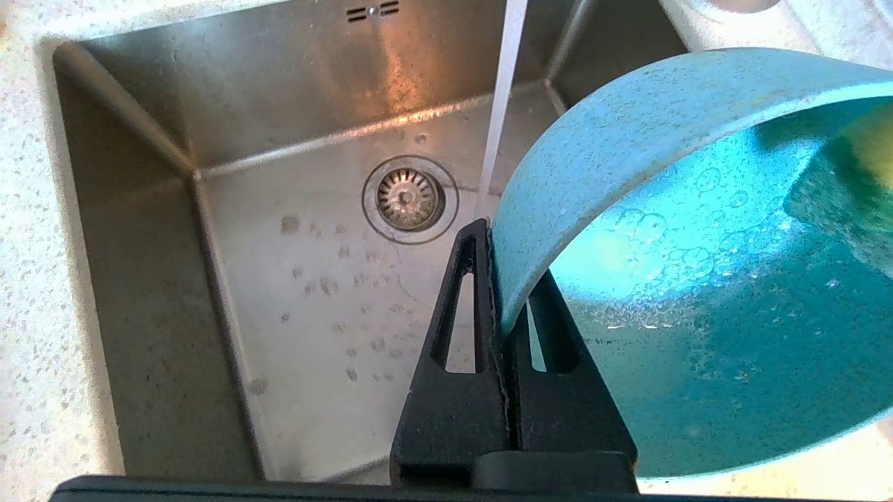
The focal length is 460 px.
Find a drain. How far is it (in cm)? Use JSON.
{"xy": [410, 194], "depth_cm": 55.3}
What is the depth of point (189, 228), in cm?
48.1
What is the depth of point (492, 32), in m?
0.49
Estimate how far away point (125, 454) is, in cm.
26.6
